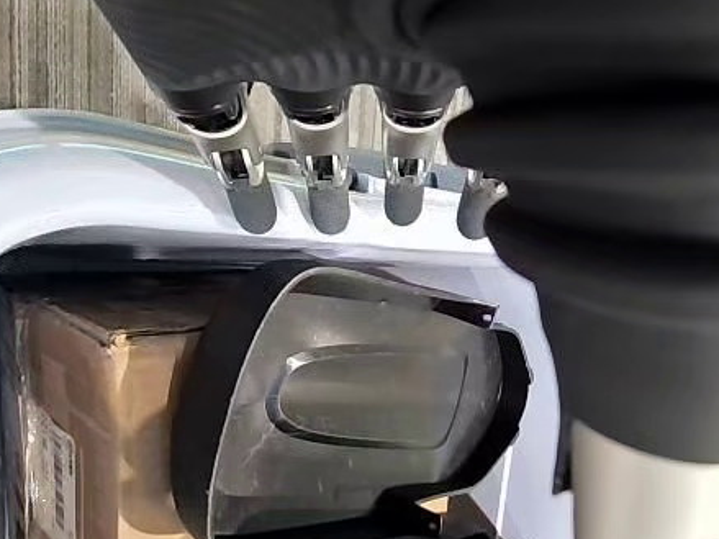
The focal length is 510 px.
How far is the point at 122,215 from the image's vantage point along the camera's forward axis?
133mm

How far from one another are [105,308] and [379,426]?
159mm

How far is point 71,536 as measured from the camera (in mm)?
227

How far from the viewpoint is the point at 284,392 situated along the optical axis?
238 millimetres

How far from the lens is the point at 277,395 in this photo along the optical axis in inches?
9.28

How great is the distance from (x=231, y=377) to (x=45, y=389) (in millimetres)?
124

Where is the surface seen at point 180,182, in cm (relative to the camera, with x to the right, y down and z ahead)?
(-5.0, -2.3, 14.4)

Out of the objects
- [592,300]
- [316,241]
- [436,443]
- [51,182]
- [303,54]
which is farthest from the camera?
[436,443]

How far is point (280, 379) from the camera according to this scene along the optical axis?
0.237 meters

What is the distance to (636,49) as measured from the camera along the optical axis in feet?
0.156

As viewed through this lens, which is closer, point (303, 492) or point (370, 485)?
point (303, 492)

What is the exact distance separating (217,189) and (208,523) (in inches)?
4.81

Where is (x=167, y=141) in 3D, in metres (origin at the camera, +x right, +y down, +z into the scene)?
(-0.054, -0.035, 0.146)

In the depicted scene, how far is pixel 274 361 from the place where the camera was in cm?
23.2

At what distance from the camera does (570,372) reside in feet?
0.208

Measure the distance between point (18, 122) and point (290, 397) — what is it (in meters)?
0.159

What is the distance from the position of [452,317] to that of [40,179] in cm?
24.6

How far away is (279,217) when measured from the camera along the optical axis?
174mm

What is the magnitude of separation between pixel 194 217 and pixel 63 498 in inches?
7.04

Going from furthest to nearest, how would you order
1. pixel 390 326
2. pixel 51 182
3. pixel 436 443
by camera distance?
pixel 436 443 > pixel 390 326 > pixel 51 182

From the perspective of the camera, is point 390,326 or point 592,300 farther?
point 390,326

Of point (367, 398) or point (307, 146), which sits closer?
point (307, 146)

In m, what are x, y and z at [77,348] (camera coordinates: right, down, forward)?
(-0.123, 0.035, 0.218)
